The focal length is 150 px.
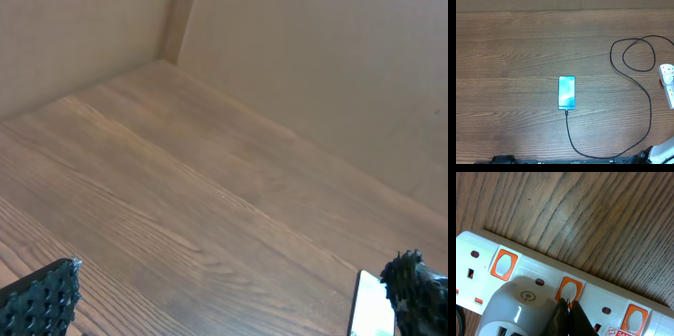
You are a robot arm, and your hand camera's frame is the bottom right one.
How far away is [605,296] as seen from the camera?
0.109 meters

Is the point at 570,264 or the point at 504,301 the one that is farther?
the point at 570,264

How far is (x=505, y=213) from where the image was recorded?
5.09 inches

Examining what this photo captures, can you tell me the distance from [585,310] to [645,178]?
10.8cm

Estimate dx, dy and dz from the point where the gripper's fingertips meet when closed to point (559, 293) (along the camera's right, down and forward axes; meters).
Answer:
(-0.008, -0.005, 0.018)

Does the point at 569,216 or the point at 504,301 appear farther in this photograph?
the point at 569,216

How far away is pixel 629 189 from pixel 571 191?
0.044 meters

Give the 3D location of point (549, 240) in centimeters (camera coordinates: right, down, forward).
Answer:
(-1.4, -1.2, 12.8)

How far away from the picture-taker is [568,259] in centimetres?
13.0

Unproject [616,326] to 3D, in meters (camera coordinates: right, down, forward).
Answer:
(0.039, 0.055, 0.110)

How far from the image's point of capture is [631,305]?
108 mm

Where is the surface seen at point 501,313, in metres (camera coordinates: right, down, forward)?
(-0.034, 0.032, 0.081)

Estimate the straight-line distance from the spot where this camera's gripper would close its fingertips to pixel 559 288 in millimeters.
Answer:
21

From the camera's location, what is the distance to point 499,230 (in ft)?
0.440

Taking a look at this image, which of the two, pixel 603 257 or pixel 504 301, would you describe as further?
pixel 603 257

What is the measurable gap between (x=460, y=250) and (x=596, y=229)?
4.24 inches

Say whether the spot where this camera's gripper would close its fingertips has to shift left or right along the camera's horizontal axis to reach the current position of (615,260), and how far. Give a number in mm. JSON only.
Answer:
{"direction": "right", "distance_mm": 39}

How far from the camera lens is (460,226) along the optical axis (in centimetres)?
14.1

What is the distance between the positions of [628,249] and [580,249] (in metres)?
0.039

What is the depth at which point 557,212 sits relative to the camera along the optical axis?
121mm

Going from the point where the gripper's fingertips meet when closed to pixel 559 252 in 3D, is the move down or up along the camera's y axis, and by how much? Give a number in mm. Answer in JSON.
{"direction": "up", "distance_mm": 36}

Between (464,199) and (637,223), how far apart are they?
150 mm

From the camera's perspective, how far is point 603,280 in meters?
0.129

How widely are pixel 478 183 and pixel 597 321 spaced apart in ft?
0.490

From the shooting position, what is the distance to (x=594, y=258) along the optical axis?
4.95 inches
